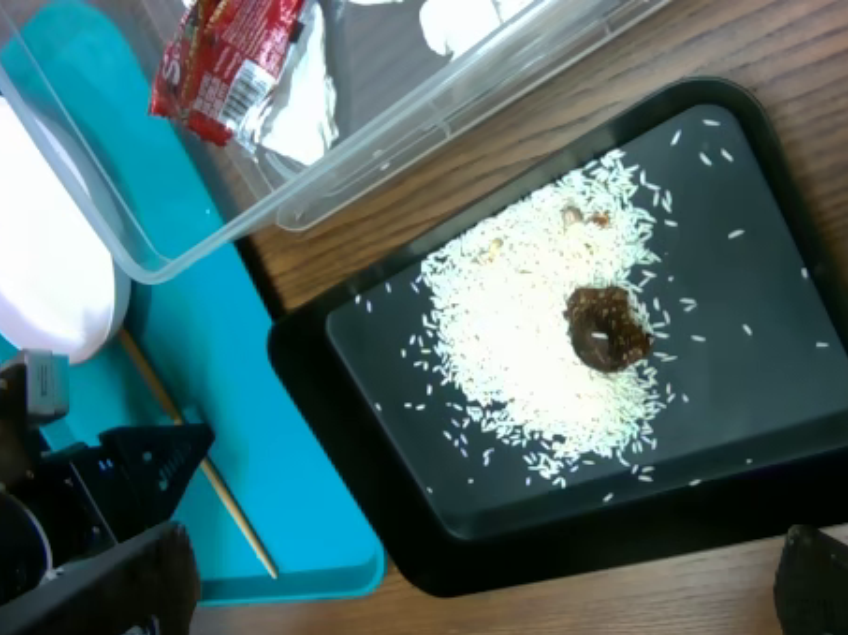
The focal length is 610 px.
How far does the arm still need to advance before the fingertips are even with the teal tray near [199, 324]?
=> 30.1 centimetres
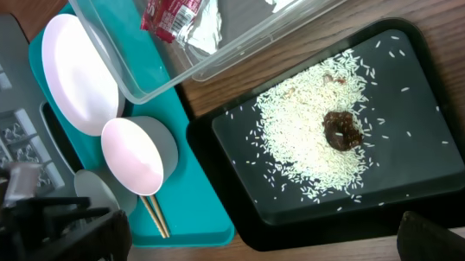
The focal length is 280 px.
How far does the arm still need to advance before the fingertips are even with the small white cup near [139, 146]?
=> 29.1 centimetres
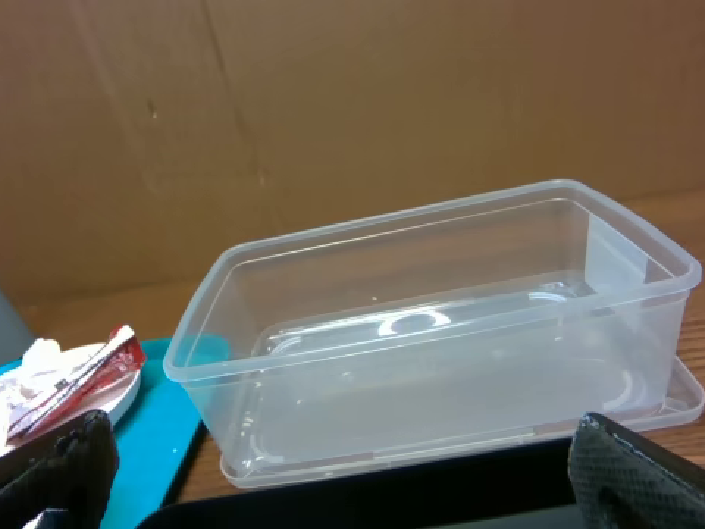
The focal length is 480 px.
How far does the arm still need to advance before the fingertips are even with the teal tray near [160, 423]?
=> 23.5 centimetres
